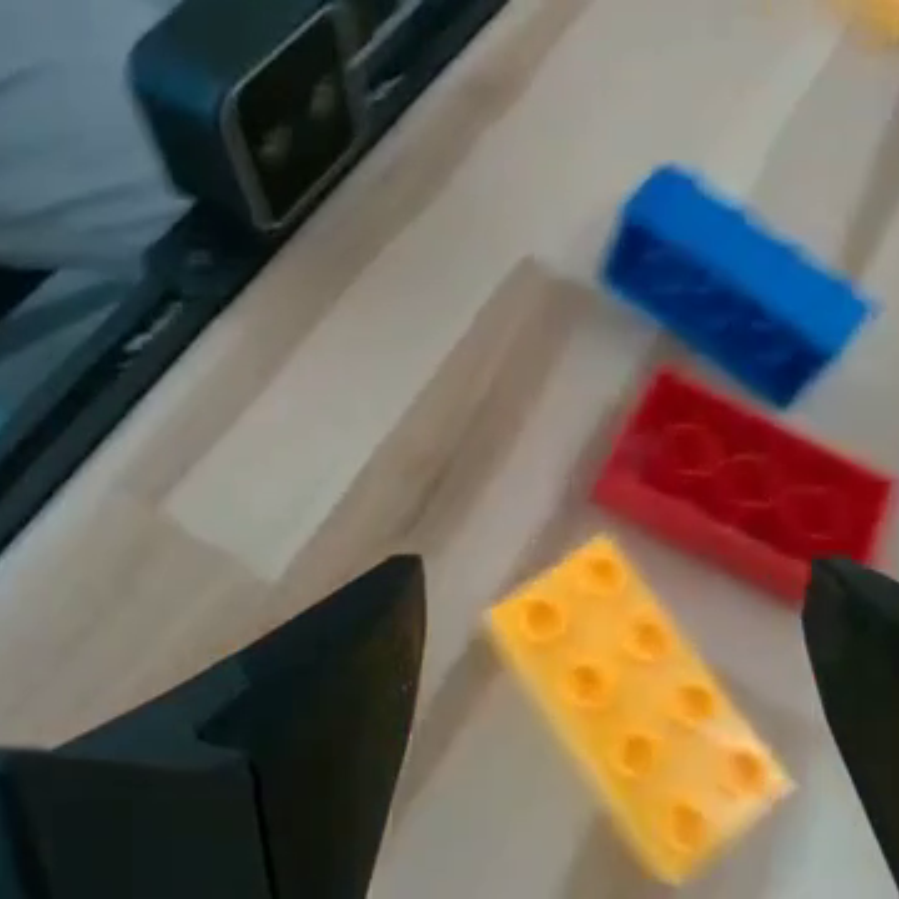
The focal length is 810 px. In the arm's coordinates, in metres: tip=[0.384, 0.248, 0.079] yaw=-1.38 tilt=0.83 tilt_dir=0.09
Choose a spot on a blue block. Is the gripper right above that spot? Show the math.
Blue block: pixel (737, 245)
Spot straight below the gripper: (566, 673)
Offset right in the picture ≈ 0.039 m
Offset up in the picture ≈ 0.097 m
Picture right, in the arm's axes = (cos(yaw), sin(yaw)) = (cos(-1.38), sin(-1.38)) = (0.190, -0.982)
Picture up, in the arm's axes = (-sin(yaw), cos(yaw)) = (0.982, 0.190)
Move = offset right · picture right + offset up · picture up = 0.039 · (0.190, -0.982) + 0.097 · (0.982, 0.190) = (0.103, -0.020) m
Target = tip + move = (0.384, 0.248) + (0.103, -0.020) = (0.487, 0.228) m
Distance to move = √(0.103² + (-0.020)²) = 0.105 m
Lined up (within 0.02 m)? 0.105 ≥ 0.02, so no
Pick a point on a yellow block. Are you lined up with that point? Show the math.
Yellow block: pixel (638, 705)
Spot straight below the gripper: (566, 673)
Offset right in the picture ≈ 0.014 m
Offset up in the picture ≈ -0.006 m
Picture right, in the arm's axes = (cos(yaw), sin(yaw)) = (cos(-1.38), sin(-1.38)) = (0.190, -0.982)
Picture up, in the arm's axes = (-sin(yaw), cos(yaw)) = (0.982, 0.190)
Move = offset right · picture right + offset up · picture up = 0.014 · (0.190, -0.982) + (-0.006) · (0.982, 0.190) = (-0.003, -0.015) m
Target = tip + move = (0.384, 0.248) + (-0.003, -0.015) = (0.381, 0.233) m
Distance to move = √((-0.003)² + (-0.015)²) = 0.015 m
Lined up (within 0.02 m)? 0.015 < 0.02, so yes
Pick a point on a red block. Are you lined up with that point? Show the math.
Red block: pixel (747, 483)
Spot straight below the gripper: (566, 673)
Offset right in the picture ≈ 0.041 m
Offset up in the picture ≈ 0.043 m
Picture right, in the arm's axes = (cos(yaw), sin(yaw)) = (cos(-1.38), sin(-1.38)) = (0.190, -0.982)
Picture up, in the arm's axes = (-sin(yaw), cos(yaw)) = (0.982, 0.190)
Move = offset right · picture right + offset up · picture up = 0.041 · (0.190, -0.982) + 0.043 · (0.982, 0.190) = (0.050, -0.032) m
Target = tip + move = (0.384, 0.248) + (0.050, -0.032) = (0.434, 0.216) m
Distance to move = √(0.050² + (-0.032)²) = 0.059 m
Lined up (within 0.02 m)? 0.059 ≥ 0.02, so no
